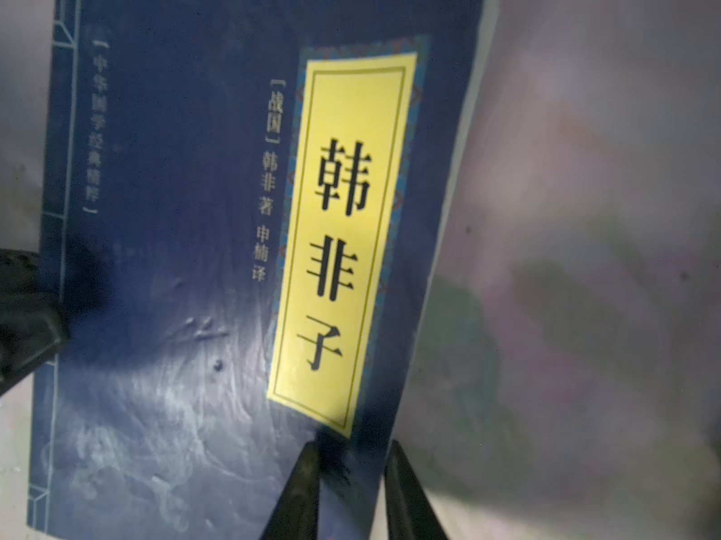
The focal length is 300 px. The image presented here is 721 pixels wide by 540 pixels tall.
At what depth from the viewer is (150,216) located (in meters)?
0.093

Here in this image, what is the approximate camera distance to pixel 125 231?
0.312ft

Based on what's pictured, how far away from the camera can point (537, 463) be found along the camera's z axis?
94mm

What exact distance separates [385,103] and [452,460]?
10.0cm

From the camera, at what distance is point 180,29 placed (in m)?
0.085

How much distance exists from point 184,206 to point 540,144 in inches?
4.05

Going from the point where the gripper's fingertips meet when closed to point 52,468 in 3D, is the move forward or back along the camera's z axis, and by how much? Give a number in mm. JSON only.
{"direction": "forward", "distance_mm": 19}

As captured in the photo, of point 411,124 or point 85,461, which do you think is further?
point 85,461

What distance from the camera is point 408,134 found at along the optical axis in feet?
0.244

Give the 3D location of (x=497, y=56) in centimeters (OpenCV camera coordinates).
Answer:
(3.6, -5.3, 8.5)

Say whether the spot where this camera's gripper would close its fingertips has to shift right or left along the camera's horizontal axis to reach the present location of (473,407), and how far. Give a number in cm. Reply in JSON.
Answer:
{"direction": "right", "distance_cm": 4.0}

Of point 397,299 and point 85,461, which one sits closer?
point 397,299

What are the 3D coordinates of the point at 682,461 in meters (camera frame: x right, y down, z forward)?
(0.088, 0.049, 0.088)

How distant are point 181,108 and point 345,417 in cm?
9.8

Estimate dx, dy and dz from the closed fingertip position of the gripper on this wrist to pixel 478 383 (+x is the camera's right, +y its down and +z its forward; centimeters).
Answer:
(4.2, -2.0, 0.0)

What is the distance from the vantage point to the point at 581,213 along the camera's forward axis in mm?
86

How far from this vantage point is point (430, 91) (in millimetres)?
74

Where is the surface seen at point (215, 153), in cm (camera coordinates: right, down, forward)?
(-4.3, -3.2, 8.6)

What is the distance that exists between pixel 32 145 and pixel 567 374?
200 mm

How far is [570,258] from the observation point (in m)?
0.087

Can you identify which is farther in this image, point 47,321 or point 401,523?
point 47,321

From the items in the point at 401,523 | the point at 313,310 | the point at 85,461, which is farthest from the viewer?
the point at 85,461

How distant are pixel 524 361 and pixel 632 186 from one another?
0.167 feet

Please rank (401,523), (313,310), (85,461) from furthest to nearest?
1. (85,461)
2. (313,310)
3. (401,523)

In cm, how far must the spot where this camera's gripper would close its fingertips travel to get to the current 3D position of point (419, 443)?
2.5

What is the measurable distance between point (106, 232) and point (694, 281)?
0.171 meters

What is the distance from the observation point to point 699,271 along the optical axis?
8.3cm
